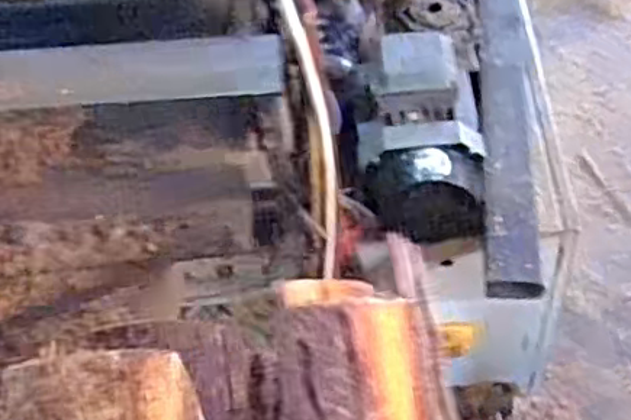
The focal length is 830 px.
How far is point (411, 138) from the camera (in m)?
0.831
